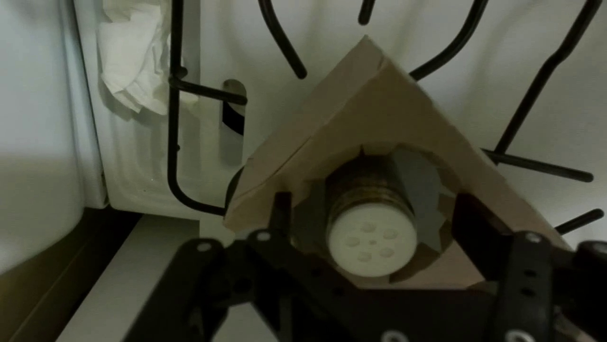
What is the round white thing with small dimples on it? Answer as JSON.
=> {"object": "lid"}
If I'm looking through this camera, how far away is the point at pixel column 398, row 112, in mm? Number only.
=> 141
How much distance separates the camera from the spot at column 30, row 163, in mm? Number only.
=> 241
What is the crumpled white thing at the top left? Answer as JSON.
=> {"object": "crumpled tissue or paper"}
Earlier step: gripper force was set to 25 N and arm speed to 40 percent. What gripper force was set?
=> 25 N
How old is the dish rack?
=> I can't tell the rack's age from a photo.
